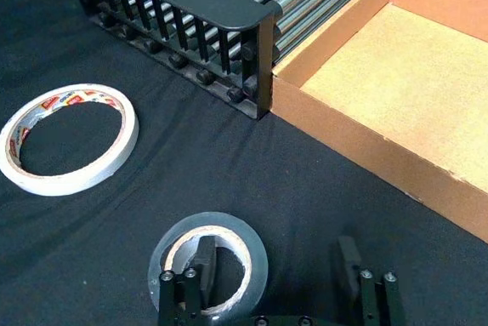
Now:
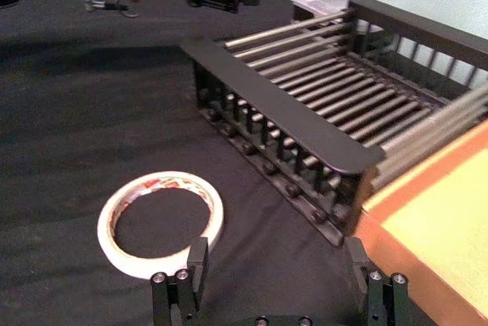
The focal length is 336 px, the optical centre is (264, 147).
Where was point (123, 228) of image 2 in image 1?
[29, 154]
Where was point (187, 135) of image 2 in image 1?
[81, 47]
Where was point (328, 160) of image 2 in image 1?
[218, 20]
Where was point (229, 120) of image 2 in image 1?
[124, 20]
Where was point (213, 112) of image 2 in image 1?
[104, 16]
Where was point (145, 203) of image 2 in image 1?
[49, 125]
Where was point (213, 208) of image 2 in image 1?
[124, 112]
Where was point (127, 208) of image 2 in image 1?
[29, 133]
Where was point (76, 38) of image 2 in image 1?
out of view
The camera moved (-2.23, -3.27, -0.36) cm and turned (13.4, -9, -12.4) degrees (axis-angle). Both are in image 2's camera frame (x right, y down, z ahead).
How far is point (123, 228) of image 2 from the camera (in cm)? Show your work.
Same point in image 1: (29, 154)
Lens distortion: small
Corrected for the turn = (29, 154) rotated by (-13.4, 9, 12.4) degrees = (93, 187)
Disparity in y = 187 − 228 = -41 px
Pixels from centre = 187 − 147 = 40 px
Depth = (focal length × move down − pixels from centre × move ahead) / disparity = (336 × (-3.27) − 40 × (-0.36)) / (-41) = (-1098.72 − (-14.4)) / (-41) = -1084.32 / (-41) = 26.4 cm
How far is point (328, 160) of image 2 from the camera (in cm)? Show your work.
Same point in image 1: (218, 20)
Lens distortion: small
Corrected for the turn = (218, 20) rotated by (-13.4, 9, 12.4) degrees = (290, 103)
Disparity in y = 103 − 160 = -57 px
Pixels from centre = 103 − 147 = -44 px
Depth = (focal length × move down − pixels from centre × move ahead) / disparity = (336 × (-3.27) − (-44) × (-0.36)) / (-57) = (-1098.72 − 15.84) / (-57) = -1114.56 / (-57) = 19.6 cm
